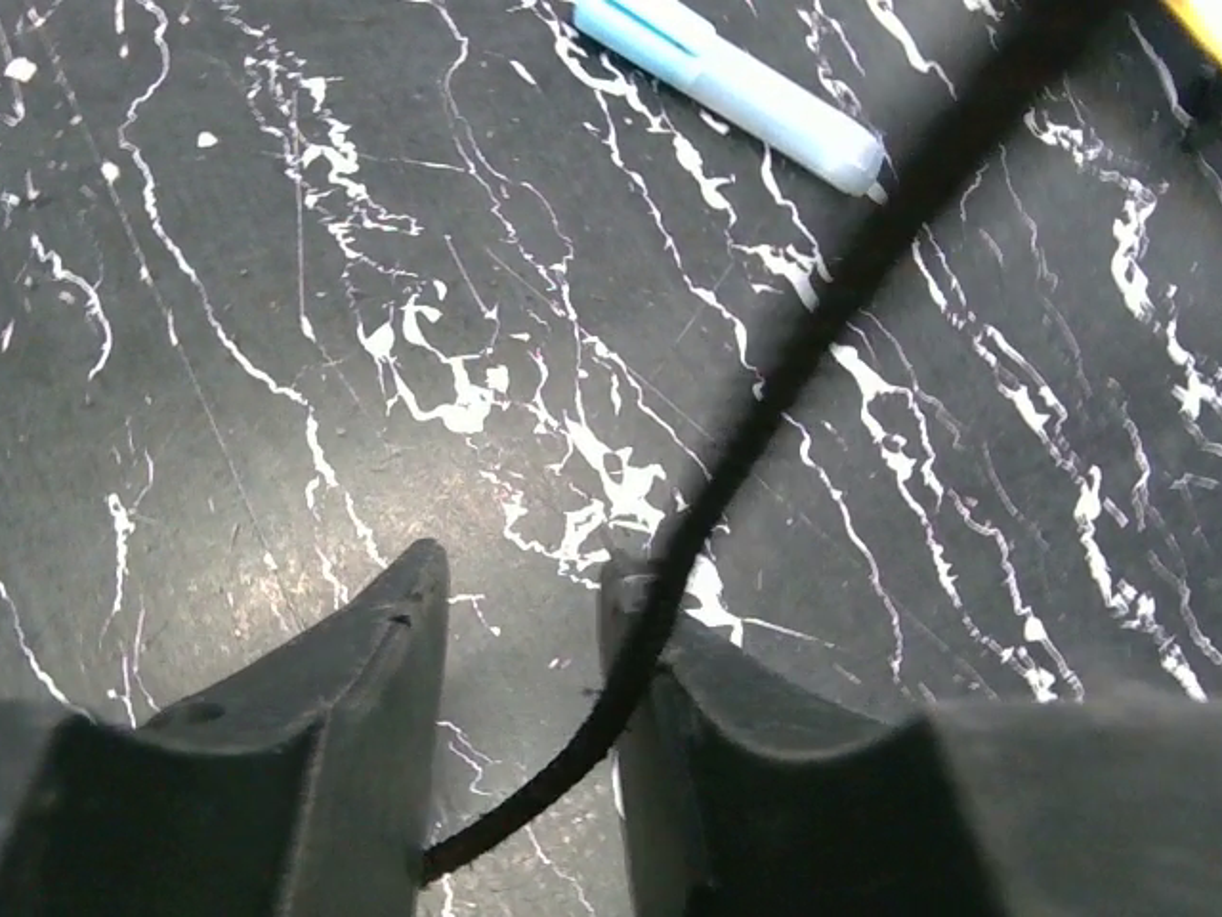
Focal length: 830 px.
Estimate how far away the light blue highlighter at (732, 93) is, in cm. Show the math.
Physical span ≈ 2.2 cm
Edges: (720, 114), (755, 57)
Apparent span = sqrt((755 - 720)^2 + (114 - 57)^2) = 67 px
Depth = focal length * physical span / apparent span = 830 * 2.2 / 67 = 27.3 cm
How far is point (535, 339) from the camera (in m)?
0.241
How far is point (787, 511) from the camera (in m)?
0.252
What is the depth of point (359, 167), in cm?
23.9
